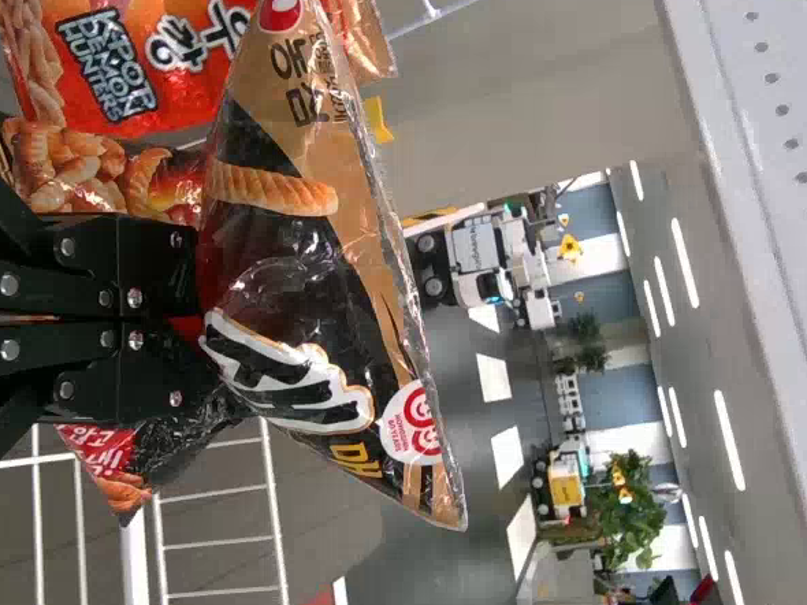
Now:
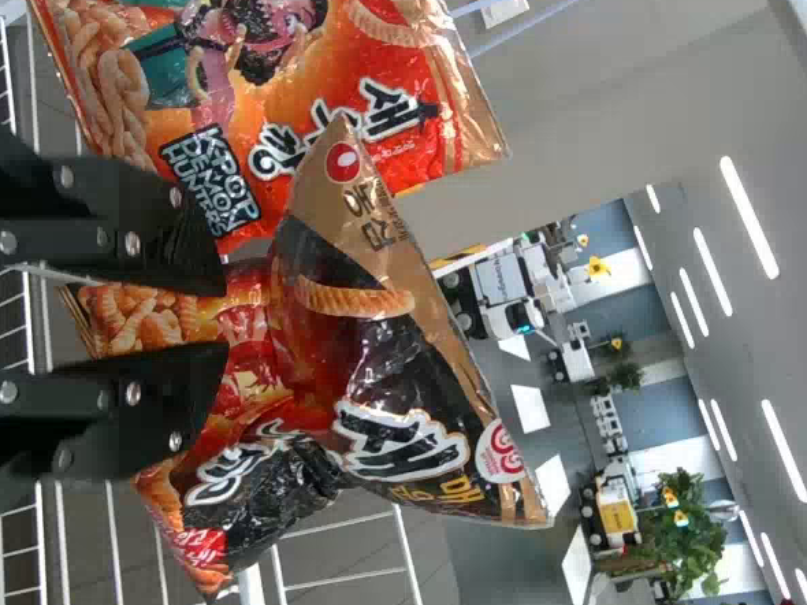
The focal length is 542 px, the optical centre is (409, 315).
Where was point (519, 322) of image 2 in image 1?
[489, 292]
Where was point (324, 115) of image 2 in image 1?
[221, 14]
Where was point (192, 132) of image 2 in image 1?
[88, 11]
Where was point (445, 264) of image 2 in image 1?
[416, 223]
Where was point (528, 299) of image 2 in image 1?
[500, 269]
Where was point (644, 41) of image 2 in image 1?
[628, 15]
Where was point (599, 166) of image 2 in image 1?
[574, 139]
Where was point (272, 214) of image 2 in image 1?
[168, 107]
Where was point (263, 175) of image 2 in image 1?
[160, 66]
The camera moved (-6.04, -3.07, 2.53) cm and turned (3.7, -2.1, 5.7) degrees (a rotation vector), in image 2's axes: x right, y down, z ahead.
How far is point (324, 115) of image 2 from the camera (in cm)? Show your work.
Same point in image 1: (221, 14)
Lens distortion: small
Without the rotation = (221, 14) rotated by (-3.7, 2.1, -5.7) degrees = (223, 80)
Disparity in x = 223 − 324 = -101 px
Pixels from centre = 223 − 409 = -186 px
Depth = (focal length × move right − pixels from centre × move ahead) / disparity = (542 × (-6.04) − (-186) × 2.53) / (-101) = (-3273.68 − (-470.58)) / (-101) = -2803.1 / (-101) = 27.8 cm
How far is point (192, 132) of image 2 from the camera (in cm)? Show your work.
Same point in image 1: (88, 11)
Lens distortion: small
Without the rotation = (88, 11) rotated by (-3.7, 2.1, -5.7) degrees = (98, 91)
Disparity in x = 98 − 192 = -94 px
Pixels from centre = 98 − 409 = -311 px
Depth = (focal length × move right − pixels from centre × move ahead) / disparity = (542 × (-6.04) − (-311) × 2.53) / (-94) = (-3273.68 − (-786.83)) / (-94) = -2486.85 / (-94) = 26.5 cm
